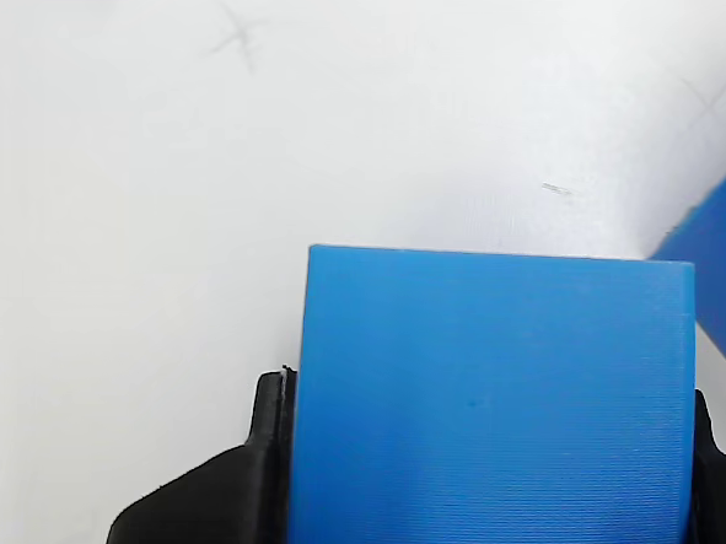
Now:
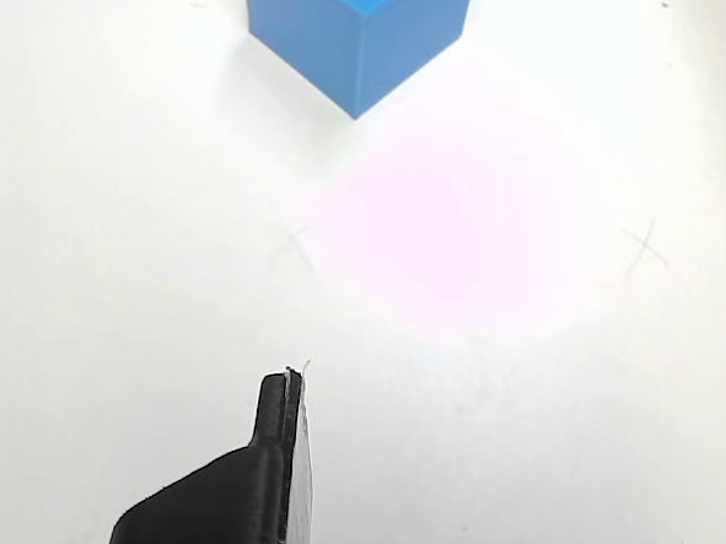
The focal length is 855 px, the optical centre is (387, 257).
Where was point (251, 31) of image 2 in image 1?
[673, 255]
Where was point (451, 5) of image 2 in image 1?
out of view
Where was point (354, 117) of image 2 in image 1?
out of view
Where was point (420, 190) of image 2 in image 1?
out of view
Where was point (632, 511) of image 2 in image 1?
out of view
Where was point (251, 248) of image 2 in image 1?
out of view
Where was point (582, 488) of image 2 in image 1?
out of view
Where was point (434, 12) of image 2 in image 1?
out of view
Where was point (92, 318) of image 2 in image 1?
out of view
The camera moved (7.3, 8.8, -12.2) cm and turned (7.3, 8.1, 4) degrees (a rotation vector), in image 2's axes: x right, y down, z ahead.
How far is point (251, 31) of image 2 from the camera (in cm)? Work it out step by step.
In image 1: (673, 255)
Lens distortion: too large to triangulate
Depth ≈ 26.2 cm
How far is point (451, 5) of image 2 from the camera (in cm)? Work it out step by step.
In image 1: out of view, so can't triangulate
Depth ≈ 24.4 cm
